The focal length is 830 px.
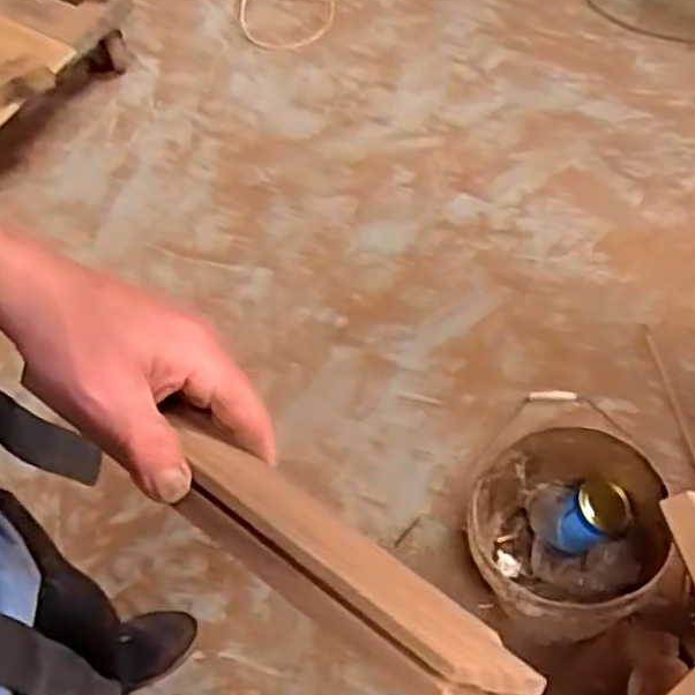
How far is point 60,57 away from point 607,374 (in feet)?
3.538

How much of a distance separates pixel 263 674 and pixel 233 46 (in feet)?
4.098

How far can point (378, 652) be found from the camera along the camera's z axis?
1.092 feet

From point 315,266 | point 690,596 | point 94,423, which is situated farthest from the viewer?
point 315,266

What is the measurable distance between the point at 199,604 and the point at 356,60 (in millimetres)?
1106

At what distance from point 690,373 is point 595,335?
6.80 inches

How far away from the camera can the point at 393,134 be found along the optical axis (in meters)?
1.653

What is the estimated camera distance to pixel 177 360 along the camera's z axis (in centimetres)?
38.9

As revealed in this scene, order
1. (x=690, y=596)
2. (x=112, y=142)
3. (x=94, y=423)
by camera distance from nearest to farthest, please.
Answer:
1. (x=94, y=423)
2. (x=690, y=596)
3. (x=112, y=142)

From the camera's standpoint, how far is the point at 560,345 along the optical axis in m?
1.393

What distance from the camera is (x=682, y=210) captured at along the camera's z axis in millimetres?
1522

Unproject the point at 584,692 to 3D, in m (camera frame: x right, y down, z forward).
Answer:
(0.331, 0.483, 1.103)

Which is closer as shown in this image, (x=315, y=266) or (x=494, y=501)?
(x=494, y=501)

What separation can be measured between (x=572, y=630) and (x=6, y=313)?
3.230 ft

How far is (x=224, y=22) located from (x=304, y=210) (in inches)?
21.04

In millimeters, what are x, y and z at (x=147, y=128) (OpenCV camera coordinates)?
(-376, -417, 1716)

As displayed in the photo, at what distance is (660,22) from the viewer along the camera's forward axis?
5.711 feet

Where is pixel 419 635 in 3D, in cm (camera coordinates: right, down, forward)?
(2.9, 11.5, 32.5)

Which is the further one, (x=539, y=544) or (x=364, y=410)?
(x=364, y=410)

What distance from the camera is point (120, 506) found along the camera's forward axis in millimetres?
1396

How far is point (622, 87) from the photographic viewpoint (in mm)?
1631

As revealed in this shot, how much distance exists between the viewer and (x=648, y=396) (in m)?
1.320

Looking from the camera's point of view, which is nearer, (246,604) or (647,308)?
(246,604)
